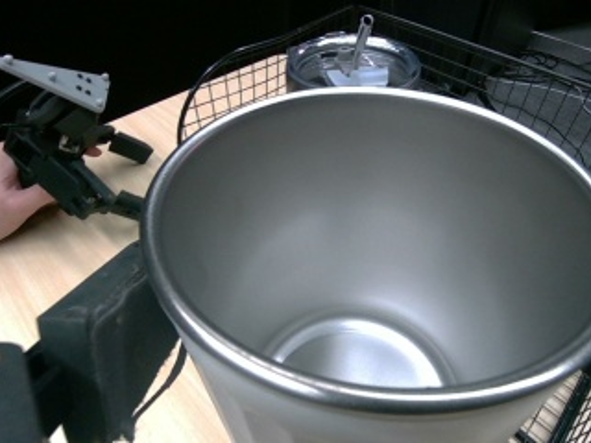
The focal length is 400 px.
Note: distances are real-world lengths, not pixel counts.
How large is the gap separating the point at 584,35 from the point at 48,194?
237.6cm

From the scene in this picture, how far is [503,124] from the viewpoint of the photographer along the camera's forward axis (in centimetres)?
9.0

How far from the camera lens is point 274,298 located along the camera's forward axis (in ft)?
0.407

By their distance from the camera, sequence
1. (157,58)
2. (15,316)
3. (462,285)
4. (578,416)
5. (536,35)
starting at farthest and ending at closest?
(536,35), (157,58), (15,316), (578,416), (462,285)

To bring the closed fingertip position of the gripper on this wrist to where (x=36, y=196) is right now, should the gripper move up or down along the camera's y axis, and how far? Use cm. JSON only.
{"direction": "up", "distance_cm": 3.0}

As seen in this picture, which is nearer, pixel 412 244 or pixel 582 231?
pixel 582 231

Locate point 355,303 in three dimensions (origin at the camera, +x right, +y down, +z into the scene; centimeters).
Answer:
(2.1, 2.8, 13.6)

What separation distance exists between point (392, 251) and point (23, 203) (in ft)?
1.176

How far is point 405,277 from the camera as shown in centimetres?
12.7

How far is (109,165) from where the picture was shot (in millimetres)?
475

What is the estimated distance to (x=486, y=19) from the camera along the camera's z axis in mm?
1410

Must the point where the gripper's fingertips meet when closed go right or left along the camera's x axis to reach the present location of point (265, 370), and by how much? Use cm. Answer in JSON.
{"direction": "left", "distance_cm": 2.2}

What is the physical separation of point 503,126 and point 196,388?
0.274 m

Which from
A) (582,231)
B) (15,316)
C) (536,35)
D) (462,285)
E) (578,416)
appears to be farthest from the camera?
(536,35)

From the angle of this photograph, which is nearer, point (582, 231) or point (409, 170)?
point (582, 231)

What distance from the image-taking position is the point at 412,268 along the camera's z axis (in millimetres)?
125

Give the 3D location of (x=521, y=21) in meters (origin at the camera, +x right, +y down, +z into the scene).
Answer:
(1.009, -0.895, 1.699)

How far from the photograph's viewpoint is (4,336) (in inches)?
13.02

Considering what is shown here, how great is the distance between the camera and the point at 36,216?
420 millimetres

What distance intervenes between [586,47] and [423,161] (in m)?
2.406

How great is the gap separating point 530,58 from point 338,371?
7.768 feet

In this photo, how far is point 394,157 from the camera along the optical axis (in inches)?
4.38

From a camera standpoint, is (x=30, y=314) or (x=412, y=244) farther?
(x=30, y=314)

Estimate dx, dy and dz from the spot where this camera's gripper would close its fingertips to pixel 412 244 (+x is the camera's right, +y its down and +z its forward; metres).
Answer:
(0.018, -0.001, 0.011)

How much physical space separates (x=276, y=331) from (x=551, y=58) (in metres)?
2.417

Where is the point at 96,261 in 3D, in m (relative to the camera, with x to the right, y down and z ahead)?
(-0.179, 0.036, 0.378)

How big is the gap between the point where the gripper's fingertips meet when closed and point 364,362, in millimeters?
37
